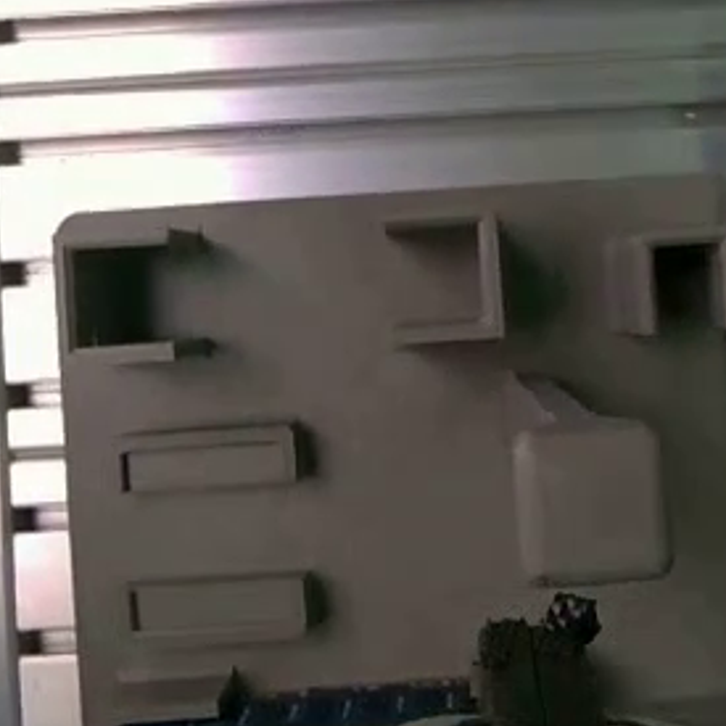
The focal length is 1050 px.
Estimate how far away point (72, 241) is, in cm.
29.5
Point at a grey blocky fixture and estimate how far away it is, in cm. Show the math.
Location: (413, 439)
Edge pixels: (392, 196), (423, 676)
Size in the image = √((423 − 392)² + (676 − 196)²) = 481 px
True size ≈ 15.3 cm
Depth = focal length × true size ÷ size in the image = 1050 × 15.3 ÷ 481 = 33.4 cm
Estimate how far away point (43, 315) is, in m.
0.339
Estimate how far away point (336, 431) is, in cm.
33.2
